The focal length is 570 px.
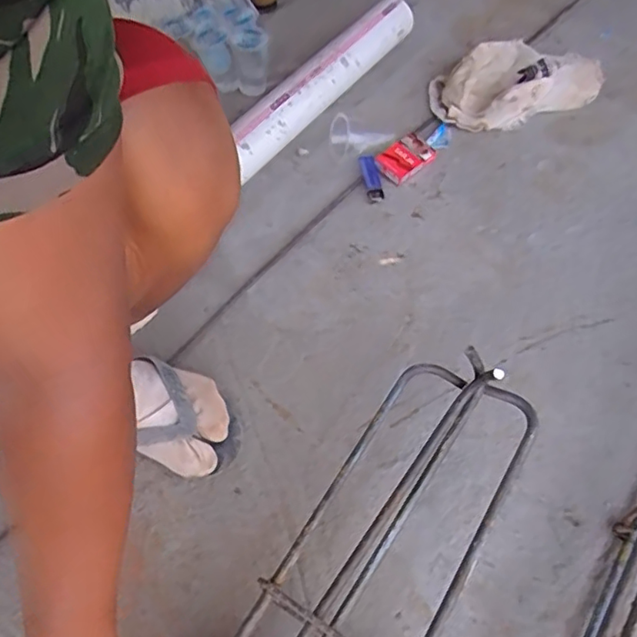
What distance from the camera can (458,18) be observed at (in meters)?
1.354

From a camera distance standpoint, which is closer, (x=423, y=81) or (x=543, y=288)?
(x=543, y=288)

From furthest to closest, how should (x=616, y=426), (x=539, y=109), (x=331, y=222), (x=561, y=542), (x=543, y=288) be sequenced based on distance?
1. (x=539, y=109)
2. (x=331, y=222)
3. (x=543, y=288)
4. (x=616, y=426)
5. (x=561, y=542)

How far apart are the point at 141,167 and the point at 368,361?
1.484ft

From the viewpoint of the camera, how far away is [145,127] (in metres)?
0.289

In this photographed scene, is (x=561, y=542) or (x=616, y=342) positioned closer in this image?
(x=561, y=542)

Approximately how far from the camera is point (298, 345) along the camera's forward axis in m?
0.719

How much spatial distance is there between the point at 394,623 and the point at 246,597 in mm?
146

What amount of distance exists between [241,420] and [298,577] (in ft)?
0.627

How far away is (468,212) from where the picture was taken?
2.737 feet

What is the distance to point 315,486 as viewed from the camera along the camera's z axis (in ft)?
2.044

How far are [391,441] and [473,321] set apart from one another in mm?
194

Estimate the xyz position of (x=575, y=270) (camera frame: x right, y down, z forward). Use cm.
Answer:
(34.2, -6.4, 75.7)

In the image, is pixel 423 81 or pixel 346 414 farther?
pixel 423 81

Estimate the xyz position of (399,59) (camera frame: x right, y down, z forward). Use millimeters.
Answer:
(163, -520, 1141)

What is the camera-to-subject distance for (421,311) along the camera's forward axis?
0.731 metres

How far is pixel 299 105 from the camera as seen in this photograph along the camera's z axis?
0.964m

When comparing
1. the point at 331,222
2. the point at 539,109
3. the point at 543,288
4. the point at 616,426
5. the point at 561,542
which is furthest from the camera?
the point at 539,109

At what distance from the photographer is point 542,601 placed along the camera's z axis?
54.0 centimetres

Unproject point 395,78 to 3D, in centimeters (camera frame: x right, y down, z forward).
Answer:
(15.1, -47.0, 111.0)

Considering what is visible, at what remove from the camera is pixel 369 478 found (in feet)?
2.044

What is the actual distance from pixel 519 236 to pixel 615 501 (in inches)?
14.81

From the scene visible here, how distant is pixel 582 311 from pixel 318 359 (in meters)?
0.340
